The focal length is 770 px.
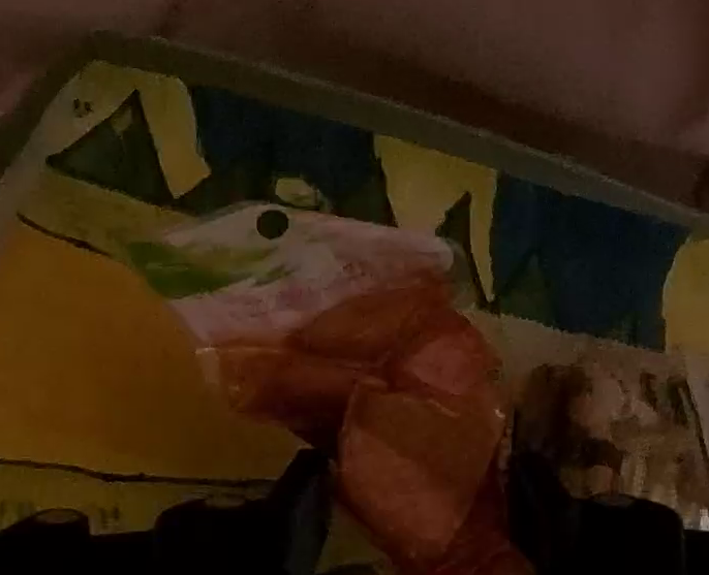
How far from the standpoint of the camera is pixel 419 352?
0.521ft

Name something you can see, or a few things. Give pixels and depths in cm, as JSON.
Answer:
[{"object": "orange snack packet", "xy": [408, 405], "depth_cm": 15.2}]

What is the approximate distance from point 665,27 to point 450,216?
150 mm

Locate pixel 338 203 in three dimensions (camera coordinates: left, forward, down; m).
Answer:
(0.006, 0.290, -0.032)

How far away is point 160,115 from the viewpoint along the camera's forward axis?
28.0cm

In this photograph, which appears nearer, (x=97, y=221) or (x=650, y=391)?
(x=650, y=391)

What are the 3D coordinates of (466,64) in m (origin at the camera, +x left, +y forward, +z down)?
(-0.054, 0.362, -0.109)

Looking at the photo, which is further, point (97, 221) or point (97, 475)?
point (97, 221)

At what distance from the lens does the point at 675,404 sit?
0.235 m

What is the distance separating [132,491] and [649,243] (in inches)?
9.81

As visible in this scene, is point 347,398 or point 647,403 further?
point 647,403

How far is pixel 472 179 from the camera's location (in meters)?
0.312

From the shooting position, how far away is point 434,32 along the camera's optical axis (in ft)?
1.167

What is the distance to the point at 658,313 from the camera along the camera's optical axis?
1.039ft

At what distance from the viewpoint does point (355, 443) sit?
147mm

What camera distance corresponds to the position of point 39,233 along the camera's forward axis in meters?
0.226

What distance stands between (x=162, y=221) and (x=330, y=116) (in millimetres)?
85
